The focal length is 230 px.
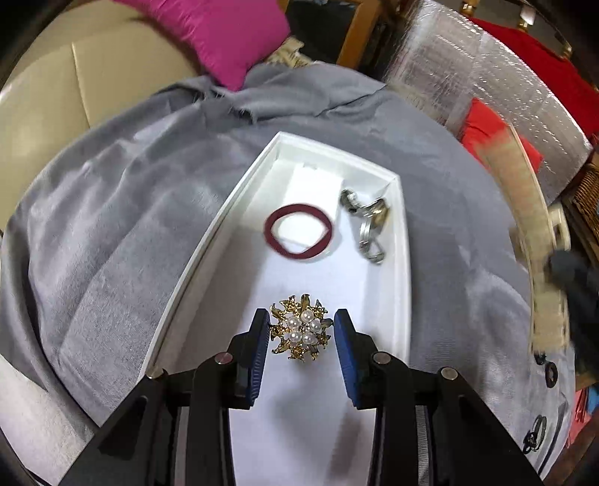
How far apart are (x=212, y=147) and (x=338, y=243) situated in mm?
205

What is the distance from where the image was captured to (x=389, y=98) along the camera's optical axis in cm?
43.8

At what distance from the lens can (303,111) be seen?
373 mm

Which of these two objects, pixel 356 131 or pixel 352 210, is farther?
pixel 356 131

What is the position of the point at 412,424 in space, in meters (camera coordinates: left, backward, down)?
(-0.031, -0.045, 0.046)

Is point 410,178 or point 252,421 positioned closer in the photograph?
point 252,421

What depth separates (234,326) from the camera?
0.140m

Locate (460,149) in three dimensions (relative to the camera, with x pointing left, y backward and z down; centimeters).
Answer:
(-42.5, -44.6, -28.1)

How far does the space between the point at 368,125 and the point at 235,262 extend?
17.43 inches

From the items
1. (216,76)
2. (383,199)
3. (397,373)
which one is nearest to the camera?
(397,373)

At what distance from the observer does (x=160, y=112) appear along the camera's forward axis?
0.258m

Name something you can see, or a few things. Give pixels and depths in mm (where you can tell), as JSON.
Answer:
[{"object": "grey cloth", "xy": [112, 224], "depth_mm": 156}, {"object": "metal ring", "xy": [535, 434]}, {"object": "dark red hair tie", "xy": [298, 232]}, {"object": "white box", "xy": [210, 239], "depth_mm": 134}]

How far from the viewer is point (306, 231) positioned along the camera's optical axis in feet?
0.621

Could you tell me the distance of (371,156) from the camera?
31.6 cm

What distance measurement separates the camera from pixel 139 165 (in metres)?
0.196

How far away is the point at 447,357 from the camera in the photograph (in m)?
0.157

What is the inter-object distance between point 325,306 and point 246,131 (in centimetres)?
28.3

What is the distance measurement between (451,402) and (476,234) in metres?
0.366
